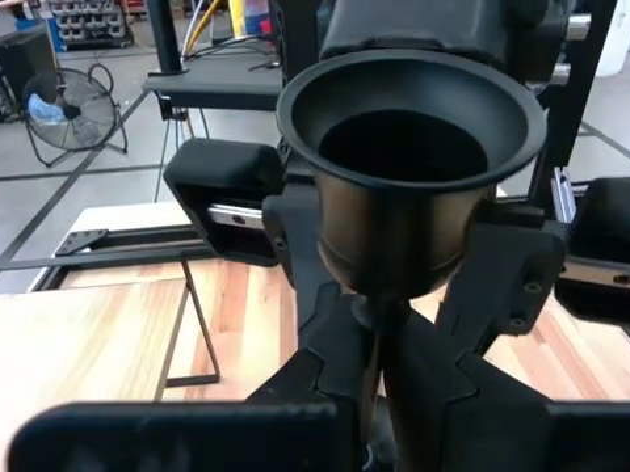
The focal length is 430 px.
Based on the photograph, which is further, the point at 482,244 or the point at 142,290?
the point at 142,290

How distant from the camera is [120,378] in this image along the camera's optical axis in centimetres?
30.4

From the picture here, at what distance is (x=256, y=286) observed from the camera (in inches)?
23.35

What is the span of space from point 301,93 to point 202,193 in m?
0.10

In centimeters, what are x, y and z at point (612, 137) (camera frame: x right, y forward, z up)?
(198.8, 273.9, 66.4)

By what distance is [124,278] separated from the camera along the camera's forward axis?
61.3cm

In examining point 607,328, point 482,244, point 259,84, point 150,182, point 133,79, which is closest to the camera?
point 482,244

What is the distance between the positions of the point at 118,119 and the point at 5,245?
140.5 cm

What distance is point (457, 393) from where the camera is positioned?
59 mm

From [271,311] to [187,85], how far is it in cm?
58.5

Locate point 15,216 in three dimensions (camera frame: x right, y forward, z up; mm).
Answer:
(-1683, 2440, 107)

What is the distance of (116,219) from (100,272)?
15.3 centimetres

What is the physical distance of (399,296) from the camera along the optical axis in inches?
3.16

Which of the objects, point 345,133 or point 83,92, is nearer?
point 345,133

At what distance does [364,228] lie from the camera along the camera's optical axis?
7.0 centimetres

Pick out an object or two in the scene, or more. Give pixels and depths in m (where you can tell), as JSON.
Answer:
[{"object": "cup", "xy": [406, 157], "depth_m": 0.090}, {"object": "stem", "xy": [372, 374]}]

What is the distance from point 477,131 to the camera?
0.08m

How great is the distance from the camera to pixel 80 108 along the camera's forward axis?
3.12 meters
